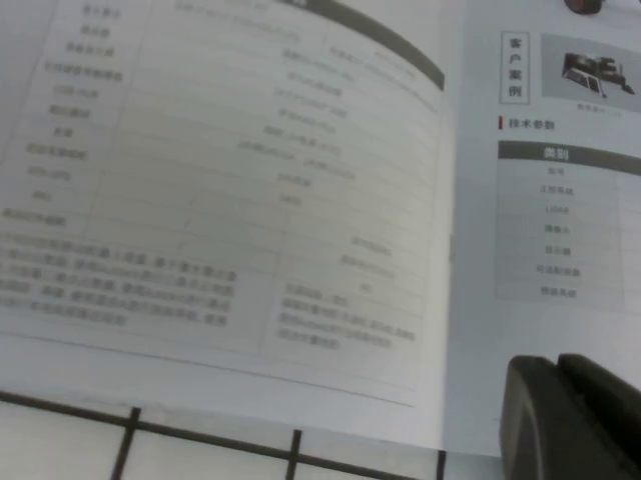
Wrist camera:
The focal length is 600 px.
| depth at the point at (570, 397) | 9.2 centimeters |
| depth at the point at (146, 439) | 18.5 centimeters |
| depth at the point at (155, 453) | 18.3 centimeters |
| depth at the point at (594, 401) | 9.3 centimeters |
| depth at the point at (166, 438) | 18.7 centimeters |
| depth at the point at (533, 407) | 9.1 centimeters |
